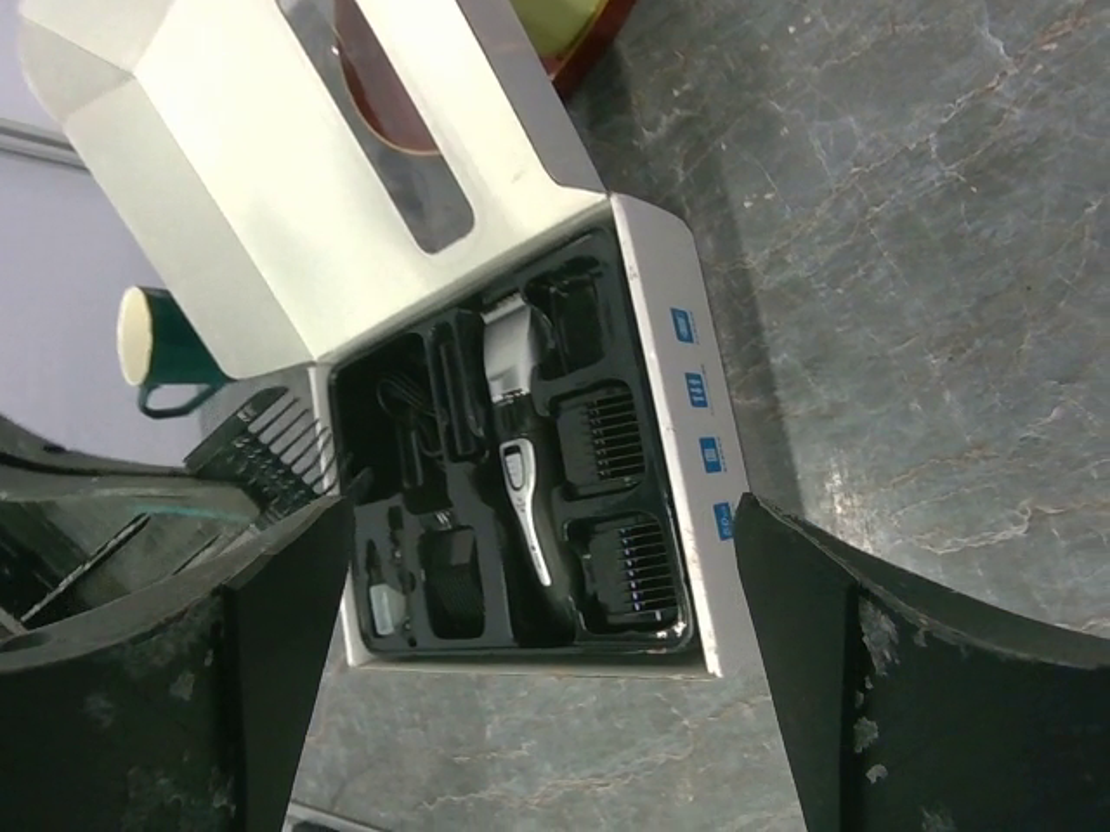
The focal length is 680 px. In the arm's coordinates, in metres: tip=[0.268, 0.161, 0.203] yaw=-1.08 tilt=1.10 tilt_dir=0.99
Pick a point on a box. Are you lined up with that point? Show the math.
Box: pixel (314, 215)
Where the gripper would land if lowered vertically: (852, 475)
Gap right in the image ≈ -0.263 m
Gap up in the image ≈ 0.149 m
Image right, in the arm's axes = (cos(yaw), sin(yaw)) = (cos(-1.08), sin(-1.08)) = (0.471, -0.882)
Image up, in the arm's axes = (-sin(yaw), cos(yaw)) = (0.882, 0.471)
Move = gap right × image right + gap up × image up = -0.263 × (0.471, -0.882) + 0.149 × (0.882, 0.471) = (0.008, 0.302) m
Goal = tip + move = (0.268, 0.161) + (0.008, 0.302) = (0.276, 0.463) m
Length of the move = √(0.008² + 0.302²) = 0.302 m
Lined up (within 0.02 m)? 0.302 ≥ 0.02, so no
